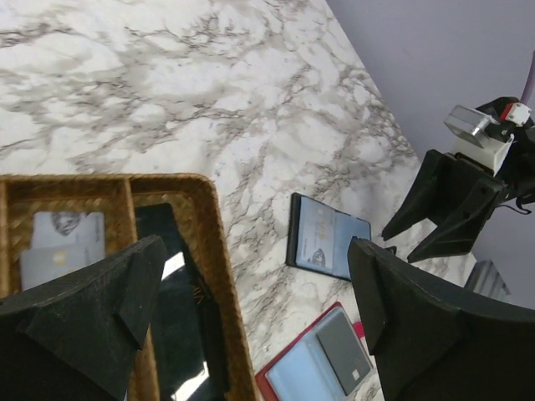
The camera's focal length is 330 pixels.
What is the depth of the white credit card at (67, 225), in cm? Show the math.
Actual span ≈ 3.0 cm
Edges: (67, 244), (68, 212)
Span in the image = √((68 − 67)² + (244 − 212)²) = 32 px
Depth = focal length × actual span ÷ span in the image = 330 × 3.0 ÷ 32 = 30.9 cm
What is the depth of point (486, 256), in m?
0.728
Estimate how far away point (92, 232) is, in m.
0.302
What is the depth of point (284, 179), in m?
0.463
